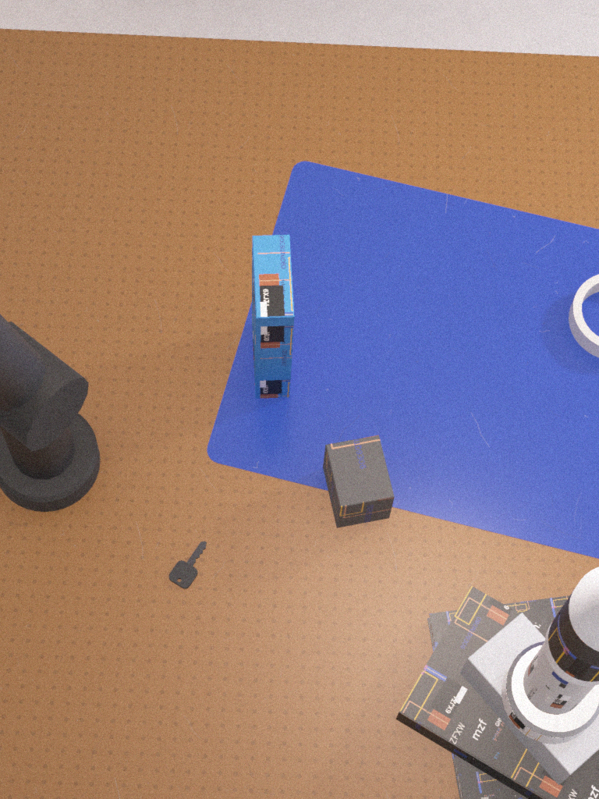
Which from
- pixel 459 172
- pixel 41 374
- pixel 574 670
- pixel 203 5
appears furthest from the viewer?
pixel 203 5

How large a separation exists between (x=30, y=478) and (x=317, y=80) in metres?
0.585

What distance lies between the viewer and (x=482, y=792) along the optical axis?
1.354m

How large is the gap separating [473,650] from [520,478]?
0.207m

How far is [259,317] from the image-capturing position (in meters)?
1.363

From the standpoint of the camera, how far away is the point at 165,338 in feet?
5.101

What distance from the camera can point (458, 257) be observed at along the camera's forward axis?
160.5cm

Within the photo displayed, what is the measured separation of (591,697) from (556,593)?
0.632 ft

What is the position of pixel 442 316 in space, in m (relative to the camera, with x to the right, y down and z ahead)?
(0.153, -0.089, 1.575)

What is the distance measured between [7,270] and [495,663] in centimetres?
67.2

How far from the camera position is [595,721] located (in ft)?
4.257

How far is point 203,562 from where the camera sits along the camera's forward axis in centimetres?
145.4

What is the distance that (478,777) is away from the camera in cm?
136.0

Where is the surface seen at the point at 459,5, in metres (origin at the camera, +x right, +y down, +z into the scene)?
(0.273, -0.673, 2.512)

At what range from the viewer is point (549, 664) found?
1167 millimetres

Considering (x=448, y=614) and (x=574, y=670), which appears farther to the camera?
(x=448, y=614)

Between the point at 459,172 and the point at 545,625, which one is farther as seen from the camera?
the point at 459,172
